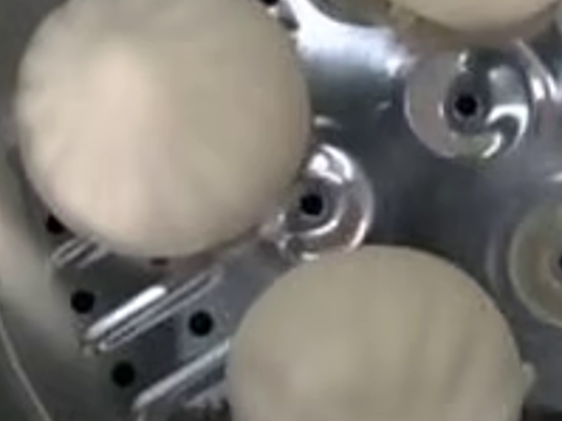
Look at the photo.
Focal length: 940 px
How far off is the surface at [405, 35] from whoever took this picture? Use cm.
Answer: I'd estimate 26.3 cm.
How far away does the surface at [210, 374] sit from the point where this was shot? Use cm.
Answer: Its depth is about 25.3 cm.
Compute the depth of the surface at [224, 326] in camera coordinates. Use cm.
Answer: Maybe 25.5 cm.
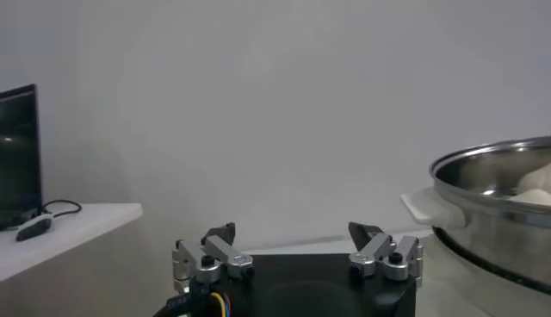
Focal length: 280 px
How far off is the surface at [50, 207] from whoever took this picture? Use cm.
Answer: I'd estimate 55.7 cm.
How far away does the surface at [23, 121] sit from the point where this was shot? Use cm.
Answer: Its depth is about 55.7 cm.
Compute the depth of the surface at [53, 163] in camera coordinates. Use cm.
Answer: Maybe 72.7 cm.
